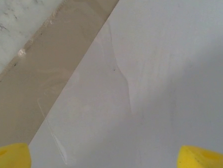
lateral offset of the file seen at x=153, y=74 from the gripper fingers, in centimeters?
The TCP must translate sideways to align with the file seen at x=153, y=74, by 5.0 cm right.
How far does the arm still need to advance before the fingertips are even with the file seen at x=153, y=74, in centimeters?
The axial distance from the jaws to the file seen at x=153, y=74 is 12.1 cm.
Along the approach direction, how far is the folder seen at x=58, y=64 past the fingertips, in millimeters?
To be level with the folder seen at x=58, y=64, the gripper must still advance 88 mm.
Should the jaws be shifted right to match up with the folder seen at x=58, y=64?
no
